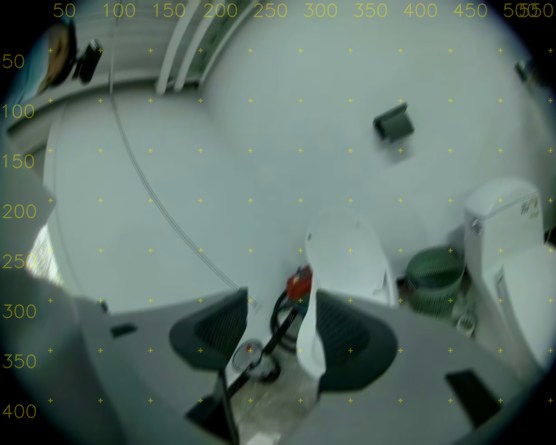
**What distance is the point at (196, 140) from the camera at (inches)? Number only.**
38.6

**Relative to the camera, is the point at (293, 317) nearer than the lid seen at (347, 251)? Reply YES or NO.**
NO.

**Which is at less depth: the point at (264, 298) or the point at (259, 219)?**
point at (264, 298)

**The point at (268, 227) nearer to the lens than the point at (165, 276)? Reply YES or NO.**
NO.

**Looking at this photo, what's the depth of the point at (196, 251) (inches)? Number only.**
31.0

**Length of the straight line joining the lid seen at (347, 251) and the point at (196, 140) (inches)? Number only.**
55.3

